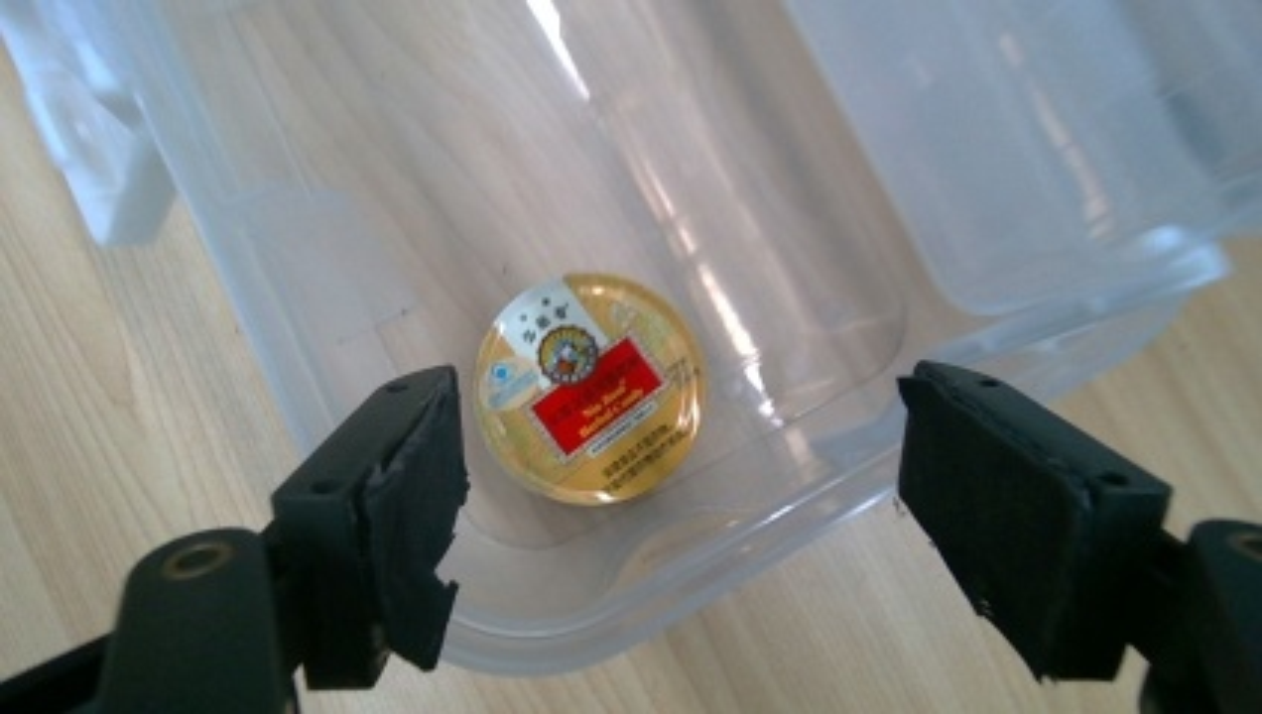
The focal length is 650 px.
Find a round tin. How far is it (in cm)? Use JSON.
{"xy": [590, 391], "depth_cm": 19.4}
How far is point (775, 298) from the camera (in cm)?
23.2
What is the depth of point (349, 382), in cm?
20.6
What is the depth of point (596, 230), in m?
0.226
